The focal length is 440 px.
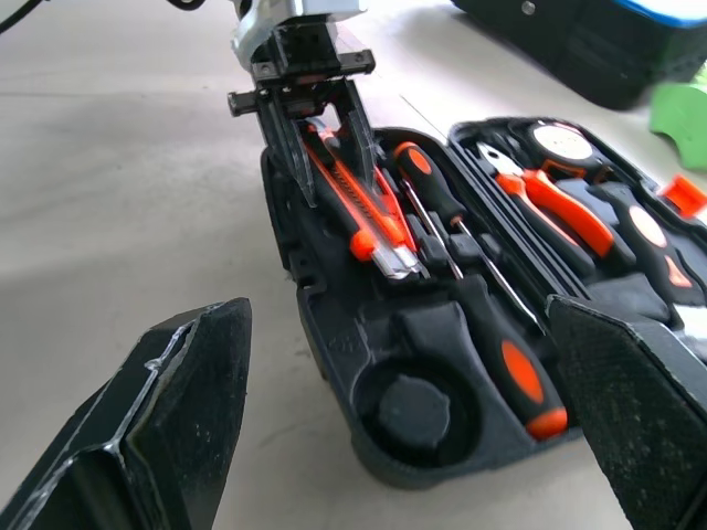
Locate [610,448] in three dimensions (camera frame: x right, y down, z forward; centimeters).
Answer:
(4.6, 3.2, 7.6)

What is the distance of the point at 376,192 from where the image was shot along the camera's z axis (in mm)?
279

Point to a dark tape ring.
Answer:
(408, 403)

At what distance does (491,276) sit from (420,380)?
8.5 centimetres

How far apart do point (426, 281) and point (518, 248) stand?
0.197ft

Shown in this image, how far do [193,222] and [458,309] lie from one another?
175mm

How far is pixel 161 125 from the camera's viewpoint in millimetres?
353

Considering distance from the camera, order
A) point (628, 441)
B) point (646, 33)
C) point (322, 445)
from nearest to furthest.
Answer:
point (628, 441), point (322, 445), point (646, 33)

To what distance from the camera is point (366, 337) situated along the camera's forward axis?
0.22m

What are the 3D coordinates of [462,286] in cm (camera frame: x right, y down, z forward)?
(6.2, 1.2, 24.0)

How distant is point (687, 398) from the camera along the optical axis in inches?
2.34

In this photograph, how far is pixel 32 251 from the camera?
10.06 inches

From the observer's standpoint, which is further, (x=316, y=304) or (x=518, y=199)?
(x=518, y=199)

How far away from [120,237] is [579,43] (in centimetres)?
46.5

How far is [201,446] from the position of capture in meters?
0.07

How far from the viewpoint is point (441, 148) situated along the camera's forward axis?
31.6cm

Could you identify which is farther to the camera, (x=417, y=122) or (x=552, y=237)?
(x=417, y=122)

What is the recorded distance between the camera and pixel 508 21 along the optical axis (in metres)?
0.50
